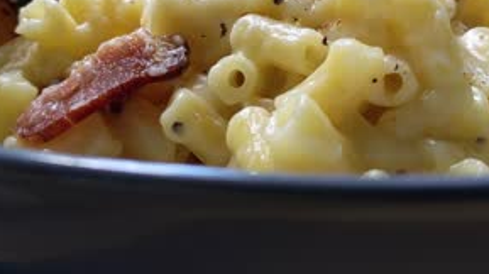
Next: overall length of the bacon strip near (102, 82). (Unit: cm)
Answer:
My estimate is 4.0 cm.
The macaroni and cheese — depth, in cm?
Answer:
About 29.0 cm.
